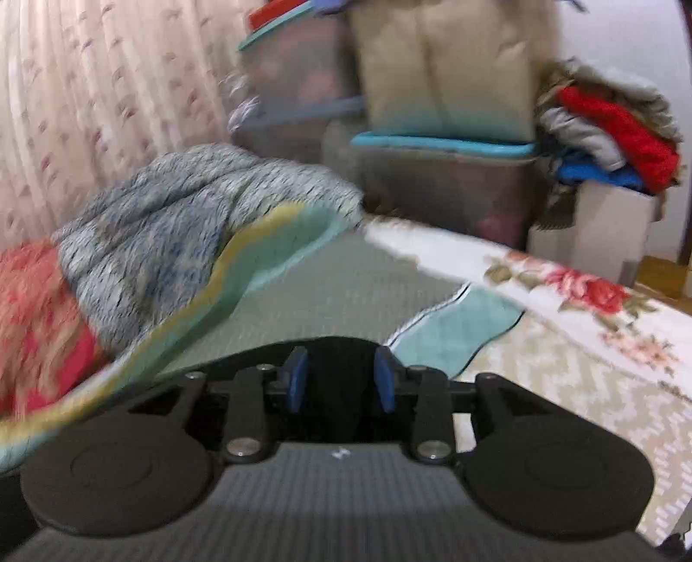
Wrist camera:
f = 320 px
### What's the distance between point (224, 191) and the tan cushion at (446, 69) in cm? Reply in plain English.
Between point (224, 191) and the tan cushion at (446, 69), the distance is 45 cm.

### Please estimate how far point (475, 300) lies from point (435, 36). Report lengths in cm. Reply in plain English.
The direct distance between point (475, 300) and point (435, 36) works out to 40 cm.

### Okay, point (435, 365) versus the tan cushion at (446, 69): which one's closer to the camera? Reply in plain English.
For point (435, 365) versus the tan cushion at (446, 69), closer to the camera is point (435, 365).

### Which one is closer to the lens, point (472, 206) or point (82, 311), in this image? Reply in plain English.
Between point (472, 206) and point (82, 311), the lens is nearest to point (82, 311).

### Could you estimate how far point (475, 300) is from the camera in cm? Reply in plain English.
The distance from the camera to point (475, 300) is 35 cm.

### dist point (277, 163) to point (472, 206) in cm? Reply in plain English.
Measured in 3D, the distance from point (277, 163) to point (472, 206) is 41 cm.

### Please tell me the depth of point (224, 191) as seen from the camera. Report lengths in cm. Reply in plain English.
Seen from the camera, point (224, 191) lies at a depth of 56 cm.

